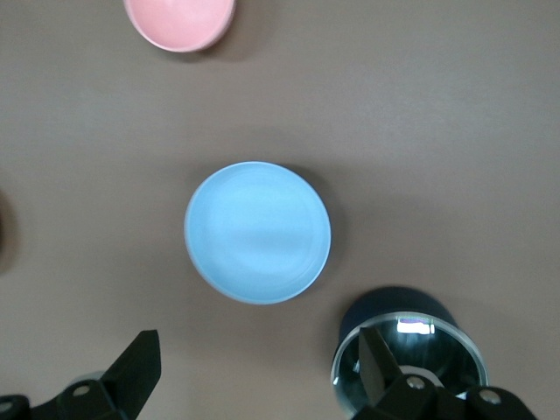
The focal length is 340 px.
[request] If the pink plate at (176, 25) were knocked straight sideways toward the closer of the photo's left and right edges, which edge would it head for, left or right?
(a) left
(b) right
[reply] (a) left
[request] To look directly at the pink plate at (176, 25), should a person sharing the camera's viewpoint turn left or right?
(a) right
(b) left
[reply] (b) left
